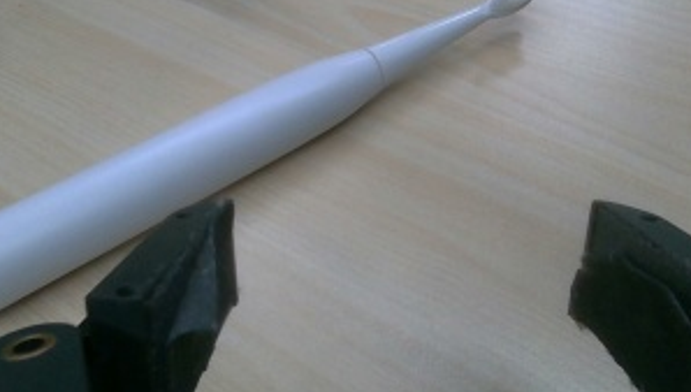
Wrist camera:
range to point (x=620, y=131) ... 177 mm.
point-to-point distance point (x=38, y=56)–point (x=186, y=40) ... 66 mm.
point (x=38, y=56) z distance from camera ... 224 mm.
